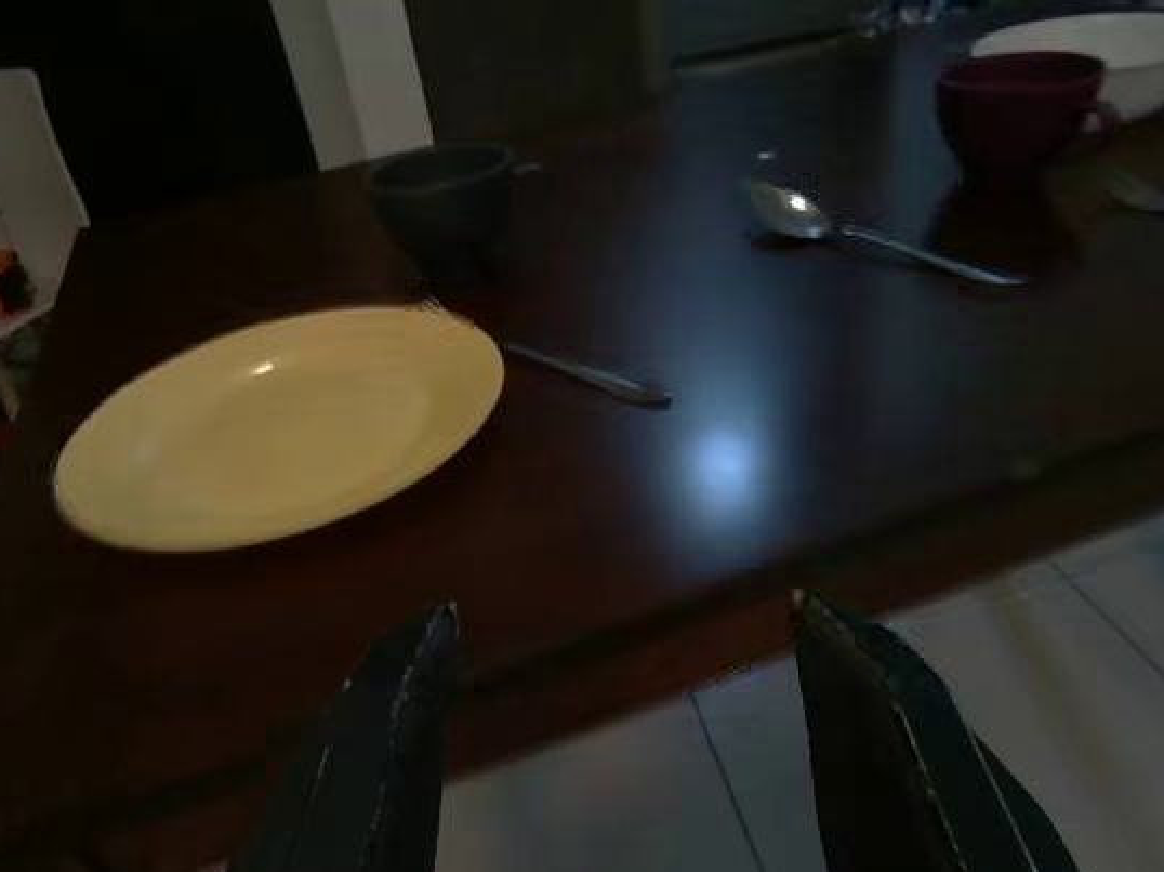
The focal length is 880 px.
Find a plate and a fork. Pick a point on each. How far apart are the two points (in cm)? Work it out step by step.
Plate: at (280, 427), depth ≈ 43.0 cm
Fork: at (1128, 189), depth ≈ 49.8 cm
Difference across the image ≈ 48.5 cm
Depth difference = 49.8 - 43.0 = 6.8 cm
Total distance = sqrt(difference across the image^2 + depth difference^2) = sqrt(48.5^2 + 6.8^2) = 49.0 cm
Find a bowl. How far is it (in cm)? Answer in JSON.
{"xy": [1136, 70], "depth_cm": 54.3}
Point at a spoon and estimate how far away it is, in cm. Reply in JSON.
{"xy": [786, 210], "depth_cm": 52.3}
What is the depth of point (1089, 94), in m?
0.483
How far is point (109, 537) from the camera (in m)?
0.349
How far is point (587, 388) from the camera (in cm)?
41.4
